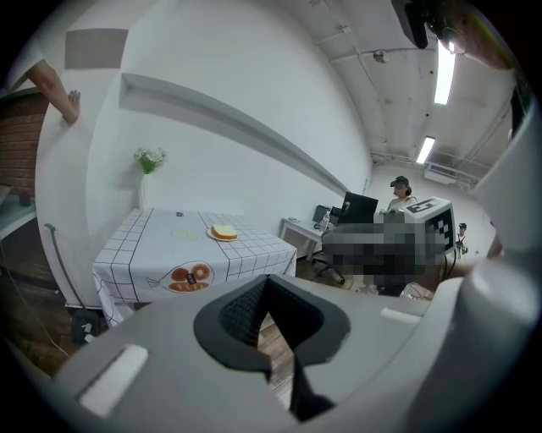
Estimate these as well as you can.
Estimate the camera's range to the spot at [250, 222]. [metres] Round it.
0.93 m

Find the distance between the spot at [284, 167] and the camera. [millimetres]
1237 mm

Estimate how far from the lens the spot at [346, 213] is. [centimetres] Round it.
121 cm

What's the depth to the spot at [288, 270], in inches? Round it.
27 in

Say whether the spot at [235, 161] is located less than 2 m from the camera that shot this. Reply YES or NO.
YES

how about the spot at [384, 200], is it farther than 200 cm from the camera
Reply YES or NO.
YES

